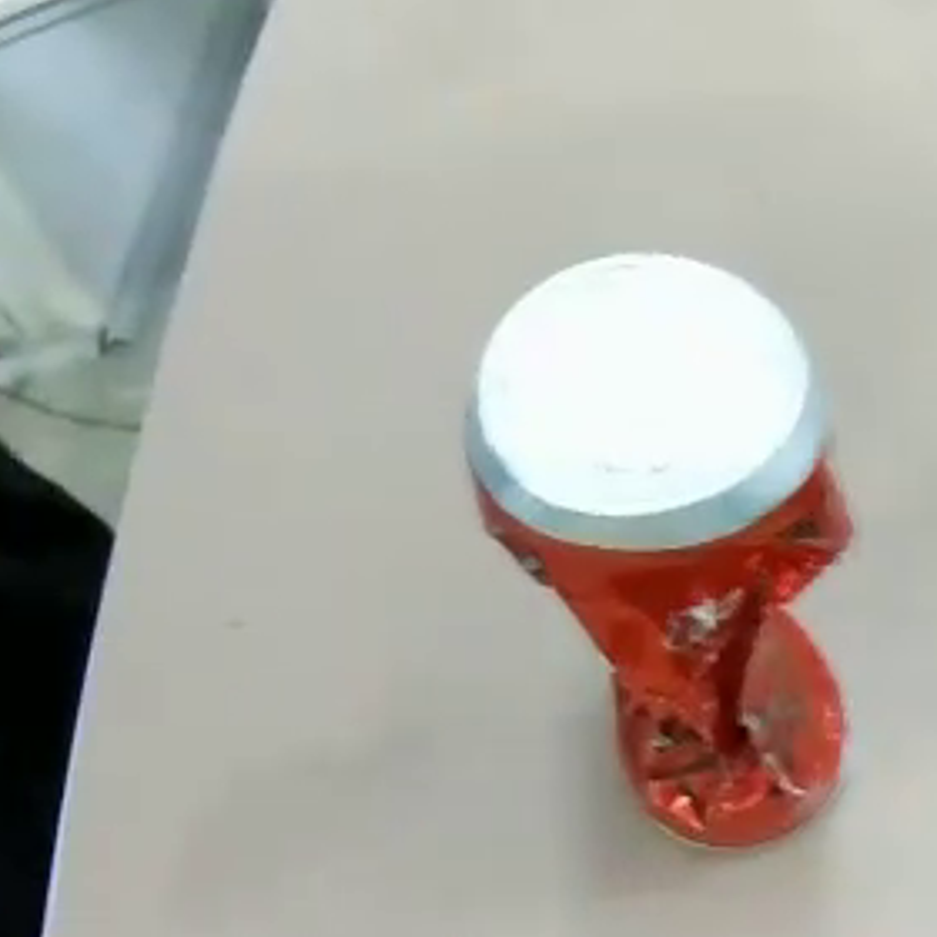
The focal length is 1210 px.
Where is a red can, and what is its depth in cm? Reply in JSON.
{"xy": [647, 426], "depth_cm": 16.3}
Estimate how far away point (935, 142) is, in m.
0.353
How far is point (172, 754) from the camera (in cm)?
29.9
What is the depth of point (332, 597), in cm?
31.2
